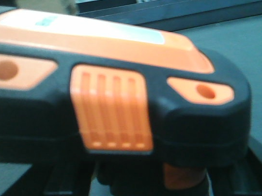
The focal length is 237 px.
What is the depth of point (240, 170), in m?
0.08
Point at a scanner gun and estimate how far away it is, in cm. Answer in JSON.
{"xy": [116, 95], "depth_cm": 6.2}
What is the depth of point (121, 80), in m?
0.07
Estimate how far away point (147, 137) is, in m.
0.07
